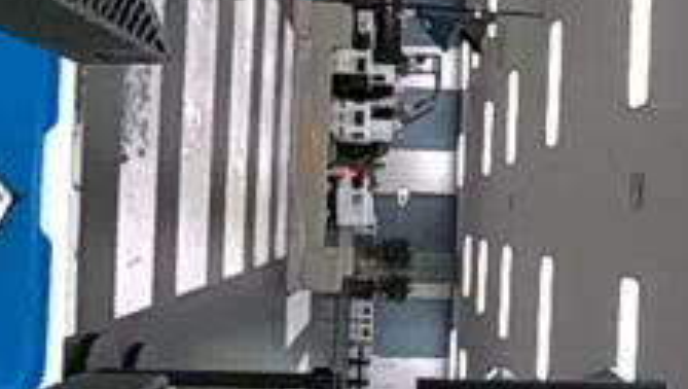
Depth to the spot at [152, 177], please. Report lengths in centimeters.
307.0 cm
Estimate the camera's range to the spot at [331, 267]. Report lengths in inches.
300.2 in
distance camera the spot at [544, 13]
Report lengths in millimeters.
7118 mm
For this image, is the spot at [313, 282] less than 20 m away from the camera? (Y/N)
Y
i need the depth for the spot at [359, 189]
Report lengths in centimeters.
1004.5 cm
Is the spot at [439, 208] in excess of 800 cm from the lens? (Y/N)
Y
